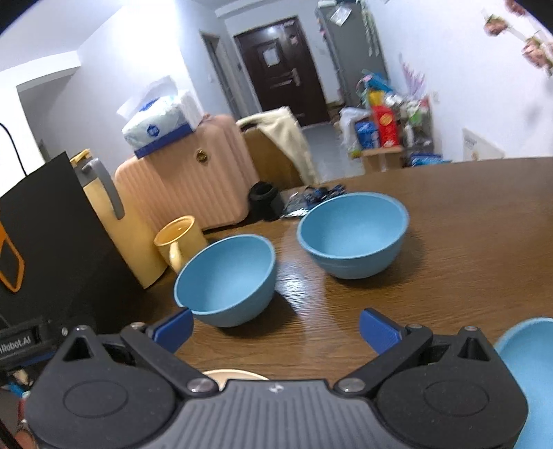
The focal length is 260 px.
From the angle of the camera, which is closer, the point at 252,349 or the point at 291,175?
the point at 252,349

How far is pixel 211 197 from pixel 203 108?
8.104 ft

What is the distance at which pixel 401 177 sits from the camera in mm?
537

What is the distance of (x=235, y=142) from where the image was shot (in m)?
0.520

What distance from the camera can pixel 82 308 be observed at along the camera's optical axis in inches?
12.22

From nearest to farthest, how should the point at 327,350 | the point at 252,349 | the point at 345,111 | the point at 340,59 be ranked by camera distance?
1. the point at 327,350
2. the point at 252,349
3. the point at 345,111
4. the point at 340,59

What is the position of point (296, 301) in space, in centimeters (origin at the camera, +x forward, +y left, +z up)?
(36.1, -2.7, -7.5)

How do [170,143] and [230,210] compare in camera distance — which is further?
[230,210]

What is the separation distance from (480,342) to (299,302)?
300 mm

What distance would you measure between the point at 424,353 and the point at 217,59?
4.349 m

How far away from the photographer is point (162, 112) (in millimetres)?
397

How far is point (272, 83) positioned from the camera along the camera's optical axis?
4.073 metres

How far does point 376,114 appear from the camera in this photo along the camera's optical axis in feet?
5.384

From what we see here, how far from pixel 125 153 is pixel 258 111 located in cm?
265.3

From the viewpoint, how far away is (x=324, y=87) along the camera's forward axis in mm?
3987

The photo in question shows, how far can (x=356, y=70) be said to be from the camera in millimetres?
2326

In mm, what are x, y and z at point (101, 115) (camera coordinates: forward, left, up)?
(2326, 2208, 1671)
